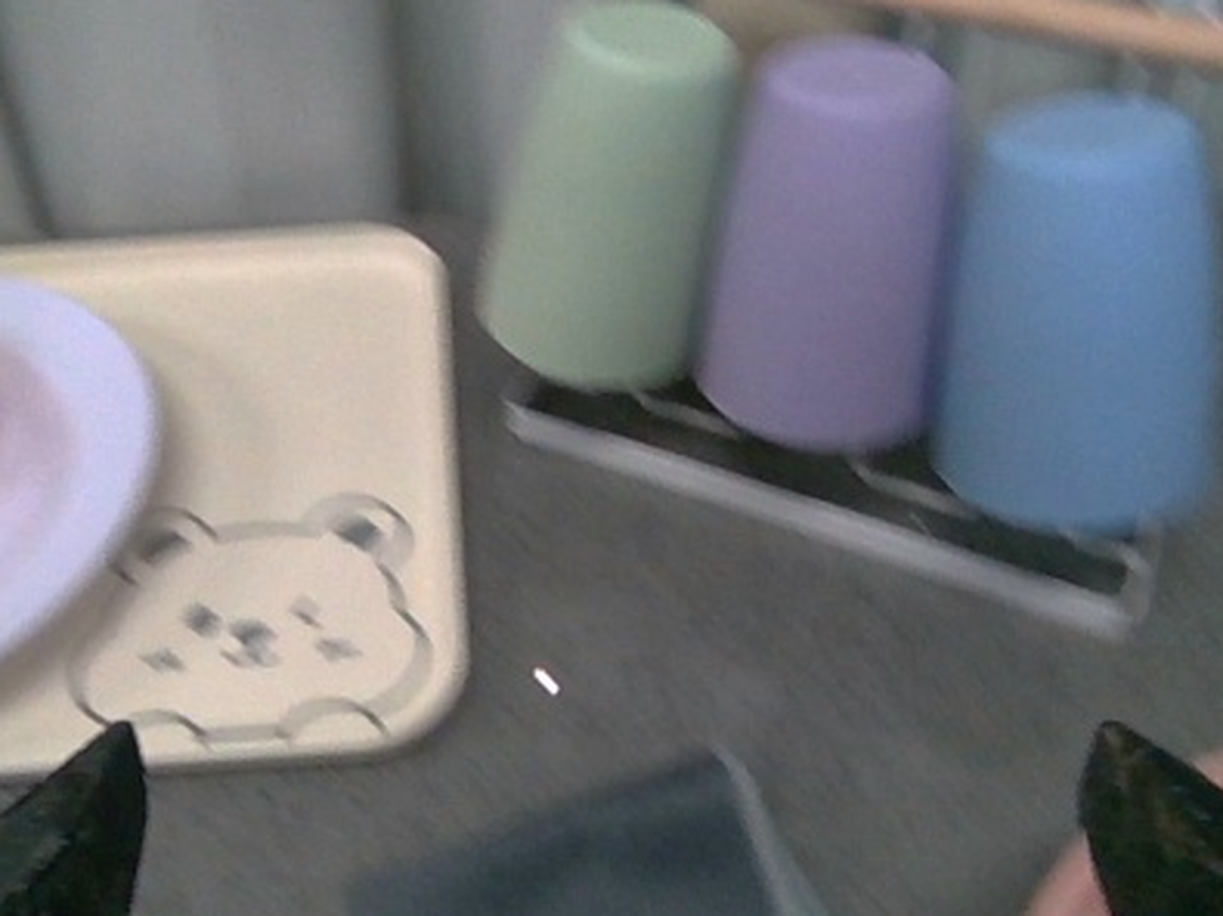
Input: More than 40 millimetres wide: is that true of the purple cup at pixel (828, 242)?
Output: Yep
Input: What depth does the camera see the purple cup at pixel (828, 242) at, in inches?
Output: 13.9 inches
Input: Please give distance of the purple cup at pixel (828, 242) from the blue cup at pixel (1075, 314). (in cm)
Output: 6.9 centimetres
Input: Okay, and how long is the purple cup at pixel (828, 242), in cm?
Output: 12.2 centimetres
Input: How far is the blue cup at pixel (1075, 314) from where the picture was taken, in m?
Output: 0.328 metres
